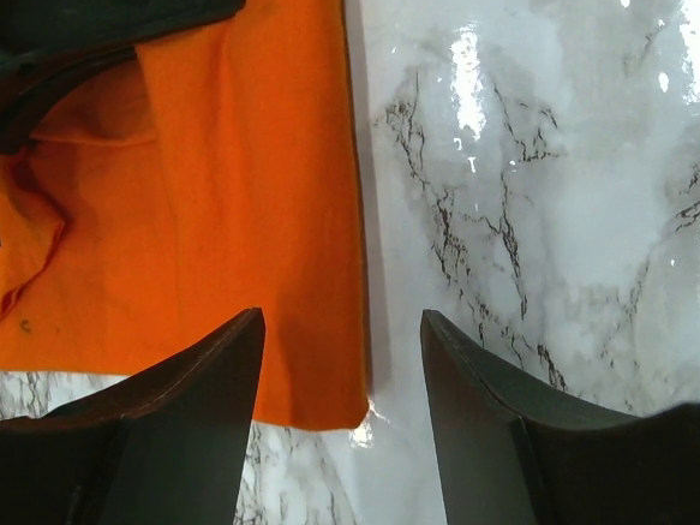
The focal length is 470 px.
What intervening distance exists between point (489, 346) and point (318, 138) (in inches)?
3.63

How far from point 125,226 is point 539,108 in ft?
0.607

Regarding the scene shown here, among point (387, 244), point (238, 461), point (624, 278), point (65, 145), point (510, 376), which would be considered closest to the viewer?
point (510, 376)

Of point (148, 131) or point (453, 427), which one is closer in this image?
point (453, 427)

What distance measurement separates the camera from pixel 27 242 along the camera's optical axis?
241 mm

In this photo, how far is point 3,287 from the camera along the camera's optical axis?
25.8cm

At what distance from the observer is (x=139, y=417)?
0.069m

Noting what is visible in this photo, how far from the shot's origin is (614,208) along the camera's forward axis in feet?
0.457

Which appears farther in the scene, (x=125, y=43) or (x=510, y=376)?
(x=125, y=43)

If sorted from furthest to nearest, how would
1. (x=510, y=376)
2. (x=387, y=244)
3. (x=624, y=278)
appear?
(x=387, y=244) → (x=624, y=278) → (x=510, y=376)

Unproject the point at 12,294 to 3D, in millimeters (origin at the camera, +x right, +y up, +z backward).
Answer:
(-186, -18, -260)

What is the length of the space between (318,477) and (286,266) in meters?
0.092

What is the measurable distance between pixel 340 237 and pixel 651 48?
0.110 m

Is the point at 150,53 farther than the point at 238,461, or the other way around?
the point at 150,53

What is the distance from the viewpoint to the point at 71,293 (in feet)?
0.797

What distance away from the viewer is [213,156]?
182 millimetres

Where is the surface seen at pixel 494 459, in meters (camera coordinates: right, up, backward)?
(0.021, -0.029, -0.067)

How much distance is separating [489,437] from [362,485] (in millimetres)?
132

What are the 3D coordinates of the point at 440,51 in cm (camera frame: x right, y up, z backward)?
(3.1, 7.2, -15.8)

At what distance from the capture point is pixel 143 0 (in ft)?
0.551

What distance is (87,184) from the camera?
0.228 metres

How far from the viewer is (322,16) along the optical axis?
15.9 centimetres

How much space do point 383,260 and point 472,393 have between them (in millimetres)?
95
